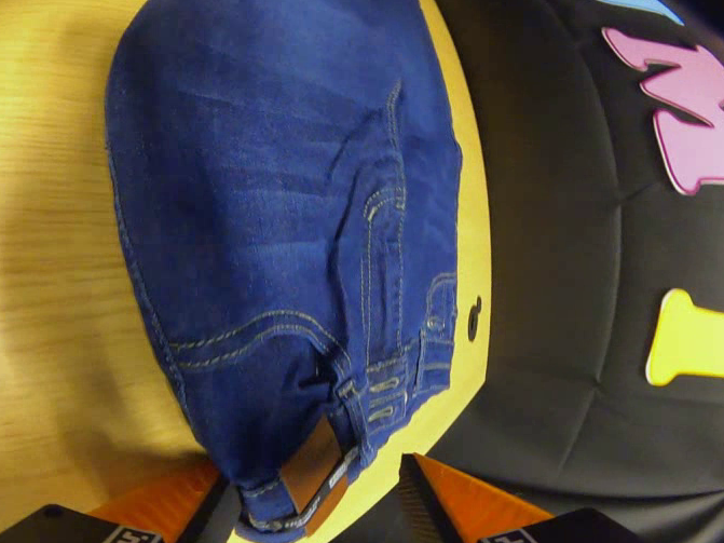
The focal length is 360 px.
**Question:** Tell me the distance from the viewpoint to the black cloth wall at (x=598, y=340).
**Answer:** Approximately 17.4 inches

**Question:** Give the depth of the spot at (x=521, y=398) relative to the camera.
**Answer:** Approximately 20.9 inches

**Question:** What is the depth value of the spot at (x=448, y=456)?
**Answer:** Approximately 24.6 inches

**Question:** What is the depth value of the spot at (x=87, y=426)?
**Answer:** Approximately 2.9 inches

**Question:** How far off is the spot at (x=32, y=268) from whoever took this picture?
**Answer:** Approximately 2.5 inches

